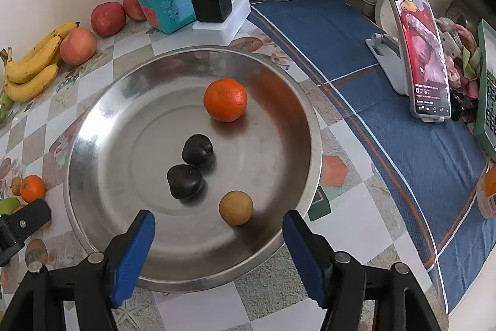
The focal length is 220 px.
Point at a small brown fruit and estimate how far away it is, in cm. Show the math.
Location: (235, 208)
Edges: (236, 190), (236, 226)
Size in the image = 226 - 190 = 36 px
Real size: about 2.6 cm
Depth = focal length * real size / size in the image = 220 * 2.6 / 36 = 15.9 cm
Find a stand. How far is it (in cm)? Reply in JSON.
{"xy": [397, 70], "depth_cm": 20.5}
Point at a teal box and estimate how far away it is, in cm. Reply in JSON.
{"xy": [167, 1], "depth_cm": 25.7}
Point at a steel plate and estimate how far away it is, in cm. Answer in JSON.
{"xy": [102, 131], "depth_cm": 22.1}
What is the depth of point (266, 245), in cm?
12.7
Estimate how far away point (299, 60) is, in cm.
23.6
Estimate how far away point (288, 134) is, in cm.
18.5
